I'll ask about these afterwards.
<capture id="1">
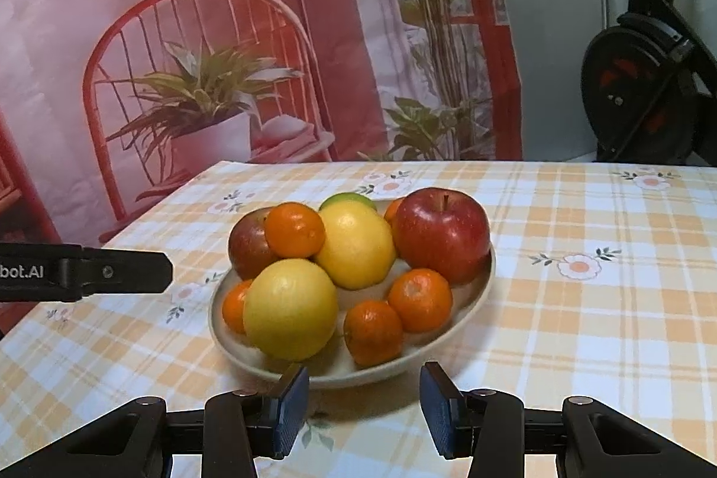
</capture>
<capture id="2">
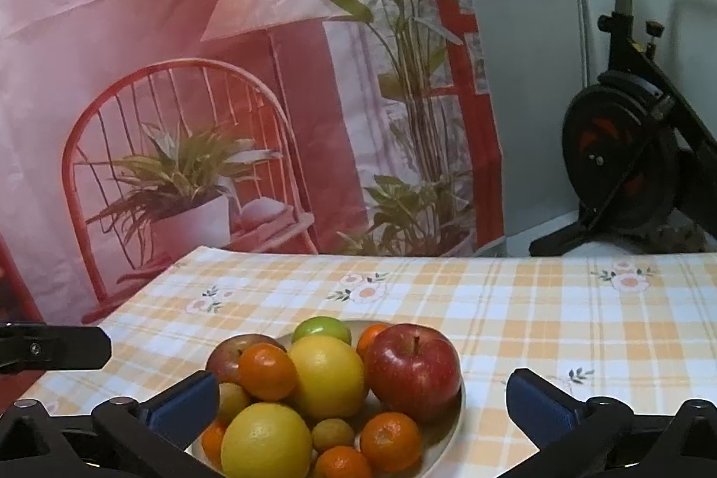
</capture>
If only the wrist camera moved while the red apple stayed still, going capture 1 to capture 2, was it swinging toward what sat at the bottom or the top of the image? the top
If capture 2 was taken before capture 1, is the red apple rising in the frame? yes
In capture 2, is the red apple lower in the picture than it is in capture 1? yes
